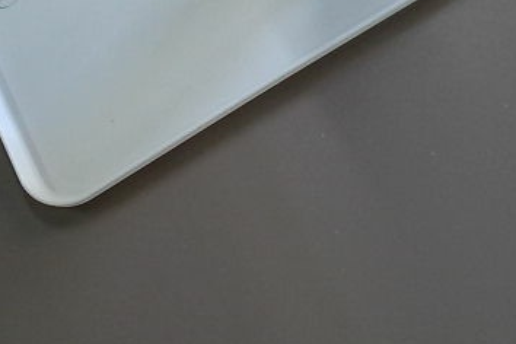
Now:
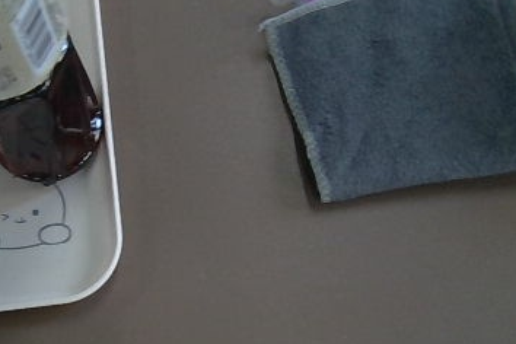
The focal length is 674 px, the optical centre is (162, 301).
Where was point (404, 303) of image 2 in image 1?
out of view
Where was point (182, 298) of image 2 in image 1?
out of view
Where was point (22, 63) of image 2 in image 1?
out of view
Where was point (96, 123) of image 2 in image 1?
out of view
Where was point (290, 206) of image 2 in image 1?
out of view
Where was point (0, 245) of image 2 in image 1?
out of view
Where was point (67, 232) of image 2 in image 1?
out of view
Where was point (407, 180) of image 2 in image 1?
out of view
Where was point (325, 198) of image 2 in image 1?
out of view
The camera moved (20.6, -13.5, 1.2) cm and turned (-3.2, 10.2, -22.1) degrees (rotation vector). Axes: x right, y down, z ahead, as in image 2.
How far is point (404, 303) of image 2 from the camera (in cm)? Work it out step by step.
Match in image 1: out of view, so can't triangulate
Depth by eye ≈ 35.7 cm
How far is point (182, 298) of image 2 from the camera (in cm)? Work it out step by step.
Match in image 1: out of view, so can't triangulate
Depth by eye ≈ 36.6 cm
